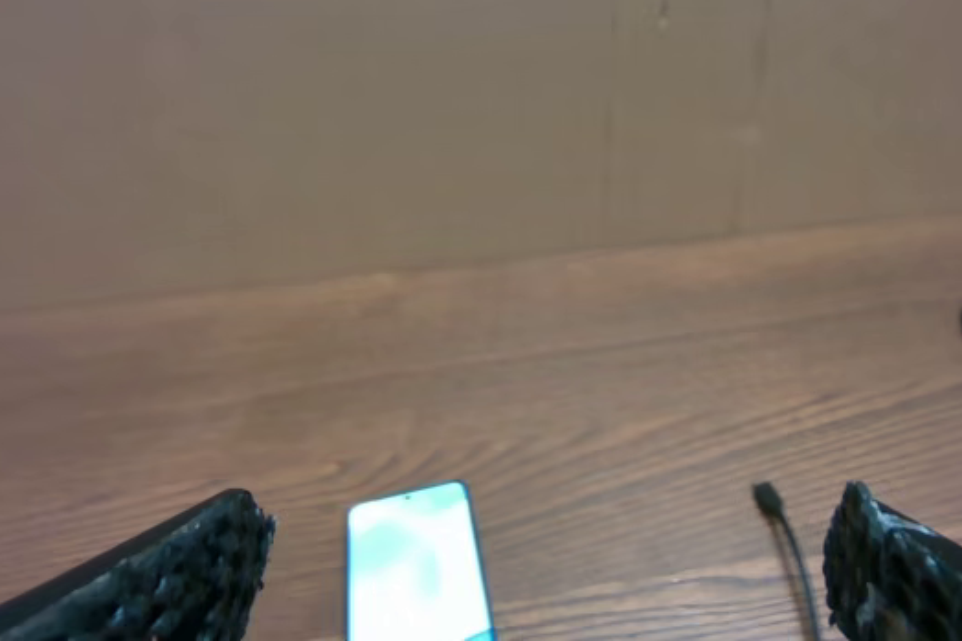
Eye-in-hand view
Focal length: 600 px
Lining up with the phone — what's the left/right and up/down move for the gripper? Answer in a sentence.
Shift 3.1 inches left and 8.1 inches down.
If the hand keeps moving straight where it points, how far until the fingertips are level with the phone? Tell me briefly.
About 6.6 inches.
